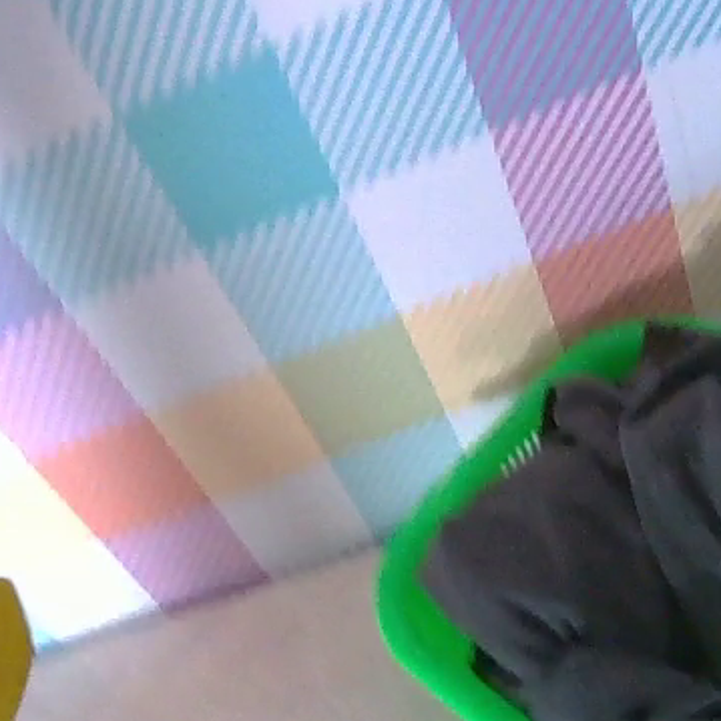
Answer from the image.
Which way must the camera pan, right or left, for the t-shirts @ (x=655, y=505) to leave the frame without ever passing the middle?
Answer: left
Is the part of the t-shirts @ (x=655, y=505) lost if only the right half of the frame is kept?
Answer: no
